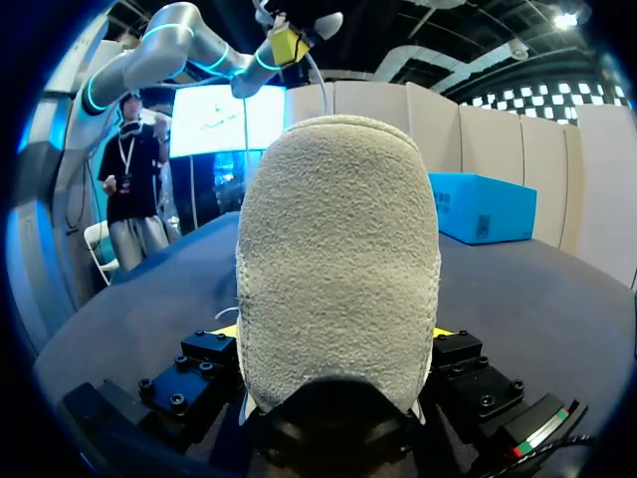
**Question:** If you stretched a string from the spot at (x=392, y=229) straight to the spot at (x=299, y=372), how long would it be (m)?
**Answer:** About 0.051 m.

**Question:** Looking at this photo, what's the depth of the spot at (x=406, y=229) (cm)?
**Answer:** About 6.0 cm.

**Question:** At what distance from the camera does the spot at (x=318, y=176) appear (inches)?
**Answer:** About 2.3 in.

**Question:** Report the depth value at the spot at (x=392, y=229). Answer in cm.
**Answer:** About 5.9 cm.

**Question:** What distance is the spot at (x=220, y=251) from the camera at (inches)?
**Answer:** About 13.3 in.

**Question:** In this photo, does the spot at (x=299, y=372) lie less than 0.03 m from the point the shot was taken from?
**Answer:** No.

